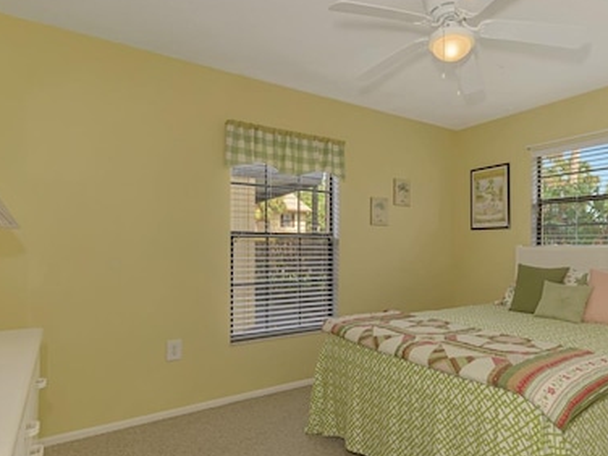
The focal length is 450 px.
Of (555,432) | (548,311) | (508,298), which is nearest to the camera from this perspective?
(555,432)

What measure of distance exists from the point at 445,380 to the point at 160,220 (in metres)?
2.17

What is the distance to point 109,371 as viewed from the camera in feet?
9.93

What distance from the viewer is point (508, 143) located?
3.97 metres

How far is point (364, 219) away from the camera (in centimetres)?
401

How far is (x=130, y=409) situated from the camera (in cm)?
307

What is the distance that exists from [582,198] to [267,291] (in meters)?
2.67

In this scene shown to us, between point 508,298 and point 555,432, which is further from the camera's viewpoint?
point 508,298

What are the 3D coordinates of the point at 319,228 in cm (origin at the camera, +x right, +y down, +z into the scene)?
(16, 1, 388)

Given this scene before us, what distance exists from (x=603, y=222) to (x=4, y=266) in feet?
13.2

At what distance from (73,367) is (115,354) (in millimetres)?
224

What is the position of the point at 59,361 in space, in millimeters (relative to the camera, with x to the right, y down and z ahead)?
(-1400, 789, 2904)

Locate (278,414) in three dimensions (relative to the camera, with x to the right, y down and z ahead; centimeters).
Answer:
(-15, 127, 310)

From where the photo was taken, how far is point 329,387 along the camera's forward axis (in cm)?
265

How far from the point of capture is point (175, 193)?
3.26 metres

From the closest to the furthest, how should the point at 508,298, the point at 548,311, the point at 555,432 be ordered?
the point at 555,432 → the point at 548,311 → the point at 508,298

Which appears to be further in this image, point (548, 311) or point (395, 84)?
point (395, 84)

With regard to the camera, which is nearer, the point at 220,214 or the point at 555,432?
the point at 555,432

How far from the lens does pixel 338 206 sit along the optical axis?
154 inches

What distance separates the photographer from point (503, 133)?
4026 mm

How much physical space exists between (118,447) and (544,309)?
2.75 meters

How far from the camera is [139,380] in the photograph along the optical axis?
3.11m

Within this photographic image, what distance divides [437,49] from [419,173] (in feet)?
8.14
